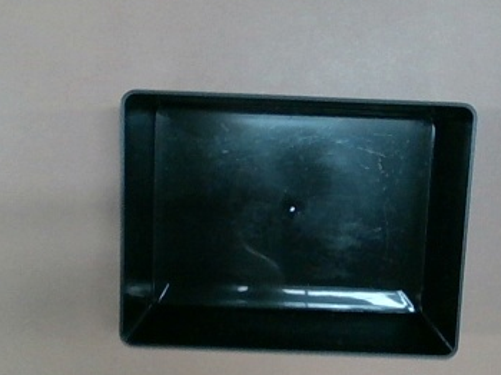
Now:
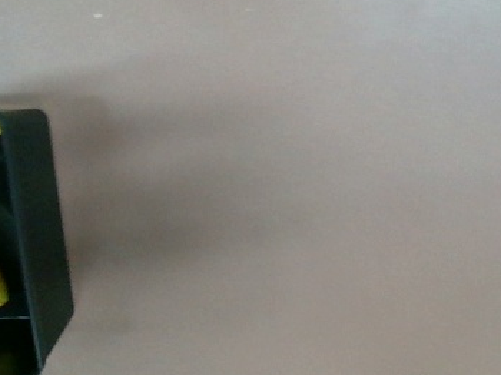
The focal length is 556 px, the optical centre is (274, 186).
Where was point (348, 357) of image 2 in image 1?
[53, 371]
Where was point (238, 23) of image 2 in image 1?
out of view
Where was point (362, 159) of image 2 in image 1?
[73, 189]
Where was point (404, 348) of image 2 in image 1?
[103, 367]
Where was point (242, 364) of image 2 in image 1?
out of view
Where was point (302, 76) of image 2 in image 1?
[25, 112]
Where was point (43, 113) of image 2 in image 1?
out of view
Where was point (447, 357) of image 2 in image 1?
out of view
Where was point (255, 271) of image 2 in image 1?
out of view
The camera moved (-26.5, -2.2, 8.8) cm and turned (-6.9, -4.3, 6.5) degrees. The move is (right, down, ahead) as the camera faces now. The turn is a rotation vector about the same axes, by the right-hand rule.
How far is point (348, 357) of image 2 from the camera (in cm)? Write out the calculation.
Same point in image 1: (53, 371)
Lens distortion: small
With the camera's turn undone = (53, 371) rotated by (6.9, 4.3, -6.5) degrees = (124, 316)
Disparity in x = 124 − 348 = -224 px
Pixels from centre = 124 − 274 = -150 px
Depth = (focal length × move right − pixels from centre × move ahead) / disparity = (556 × (-26.5) − (-150) × 8.8) / (-224) = (-14734 − (-1320)) / (-224) = -13414 / (-224) = 59.9 cm
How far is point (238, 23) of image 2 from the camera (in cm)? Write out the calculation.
Same point in image 1: out of view, so can't triangulate
Depth by eye ≈ 51.5 cm
